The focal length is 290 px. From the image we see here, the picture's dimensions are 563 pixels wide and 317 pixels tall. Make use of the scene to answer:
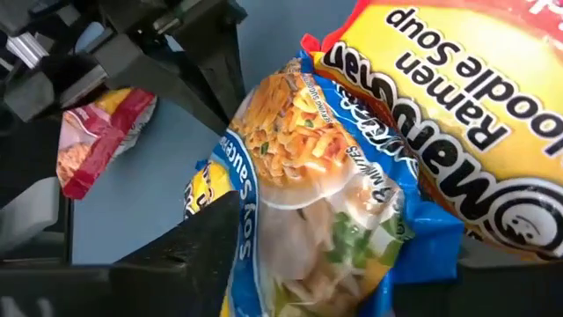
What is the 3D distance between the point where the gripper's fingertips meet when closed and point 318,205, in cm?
2.6

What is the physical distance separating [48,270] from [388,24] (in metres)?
0.110

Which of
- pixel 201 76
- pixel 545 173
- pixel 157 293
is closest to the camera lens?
pixel 157 293

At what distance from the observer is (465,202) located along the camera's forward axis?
0.268 ft

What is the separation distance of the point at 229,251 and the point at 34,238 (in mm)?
716

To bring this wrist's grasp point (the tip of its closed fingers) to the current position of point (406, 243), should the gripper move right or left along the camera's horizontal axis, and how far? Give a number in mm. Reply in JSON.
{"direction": "right", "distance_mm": 23}

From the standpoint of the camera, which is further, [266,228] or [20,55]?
[20,55]

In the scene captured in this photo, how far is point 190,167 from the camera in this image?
0.667 feet

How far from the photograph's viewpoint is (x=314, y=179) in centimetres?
8.7

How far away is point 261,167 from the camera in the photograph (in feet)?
0.344

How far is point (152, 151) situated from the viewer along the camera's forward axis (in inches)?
9.26

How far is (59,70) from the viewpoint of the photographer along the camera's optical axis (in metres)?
0.146

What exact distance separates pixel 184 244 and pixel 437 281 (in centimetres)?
5.8

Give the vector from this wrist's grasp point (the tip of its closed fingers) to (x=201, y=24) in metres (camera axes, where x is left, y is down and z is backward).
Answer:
(0.046, -0.079, -0.021)

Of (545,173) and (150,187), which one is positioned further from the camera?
(150,187)

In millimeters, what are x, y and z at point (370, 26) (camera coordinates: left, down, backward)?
(-33, -47, -103)

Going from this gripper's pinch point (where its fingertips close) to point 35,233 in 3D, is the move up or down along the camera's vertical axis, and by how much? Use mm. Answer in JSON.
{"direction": "down", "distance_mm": 133}

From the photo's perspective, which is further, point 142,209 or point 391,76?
point 142,209

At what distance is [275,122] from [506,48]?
2.84 inches

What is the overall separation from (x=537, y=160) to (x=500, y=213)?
16 millimetres

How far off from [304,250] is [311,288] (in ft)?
0.034

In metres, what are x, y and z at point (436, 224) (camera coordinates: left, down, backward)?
(-0.037, 0.016, -0.068)

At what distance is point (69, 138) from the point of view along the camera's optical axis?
8.35 inches

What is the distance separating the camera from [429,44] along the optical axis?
89mm

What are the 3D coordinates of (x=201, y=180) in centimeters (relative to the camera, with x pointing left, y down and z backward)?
(3.7, 1.0, -13.6)

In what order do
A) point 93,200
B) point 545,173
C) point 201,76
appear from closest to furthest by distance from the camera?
point 545,173 < point 201,76 < point 93,200

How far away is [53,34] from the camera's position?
1.205 ft
